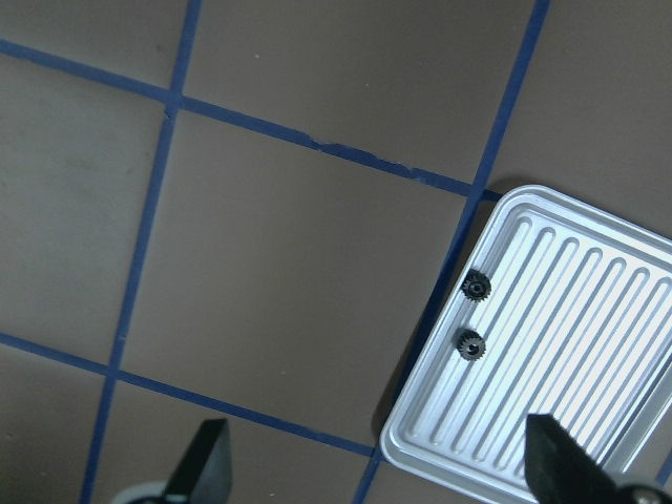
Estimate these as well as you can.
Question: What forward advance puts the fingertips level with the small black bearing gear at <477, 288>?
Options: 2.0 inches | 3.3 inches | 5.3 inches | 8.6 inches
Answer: 8.6 inches

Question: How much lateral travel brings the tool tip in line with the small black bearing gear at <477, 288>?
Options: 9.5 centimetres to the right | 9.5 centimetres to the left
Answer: 9.5 centimetres to the right

